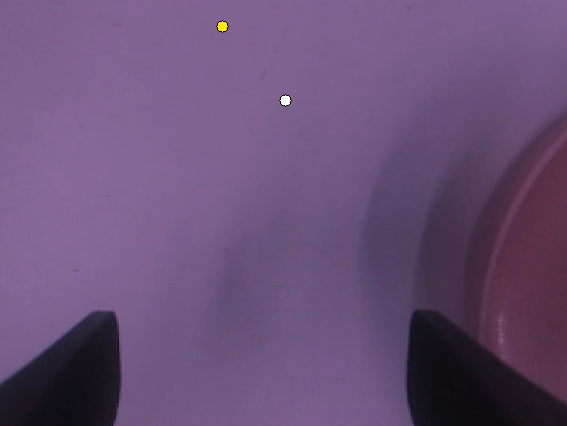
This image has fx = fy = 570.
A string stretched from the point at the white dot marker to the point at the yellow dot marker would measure 3.8 centimeters.
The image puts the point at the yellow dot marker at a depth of 22.3 centimeters.
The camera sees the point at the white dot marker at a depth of 22.9 centimeters.
